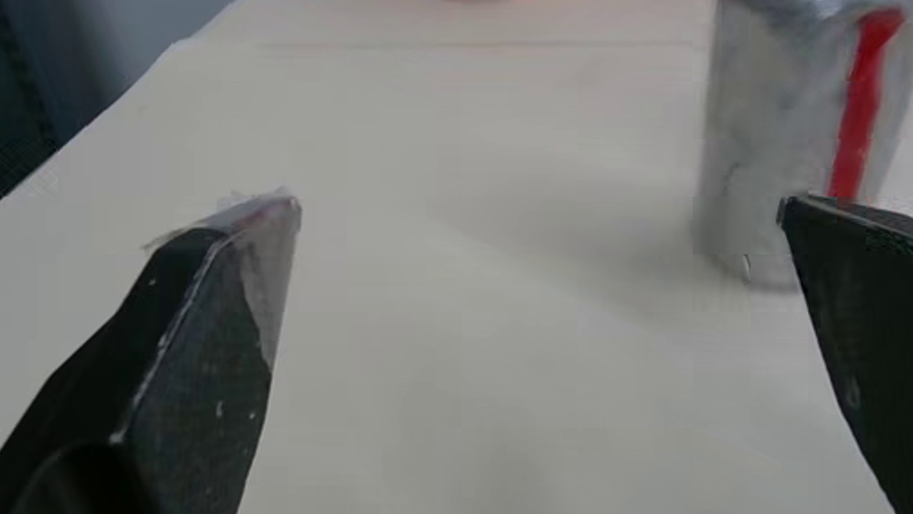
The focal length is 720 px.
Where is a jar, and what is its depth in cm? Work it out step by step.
Location: (820, 22)
Opposite edges: (710, 71), (907, 109)
Span in the image = √((907 − 710)² + (109 − 71)²) = 201 px
Actual span ≈ 5.9 cm
Depth = focal length × actual span ÷ span in the image = 720 × 5.9 ÷ 201 = 21.1 cm
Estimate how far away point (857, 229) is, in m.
0.081
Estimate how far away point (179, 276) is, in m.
0.070
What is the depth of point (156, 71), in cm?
42.8
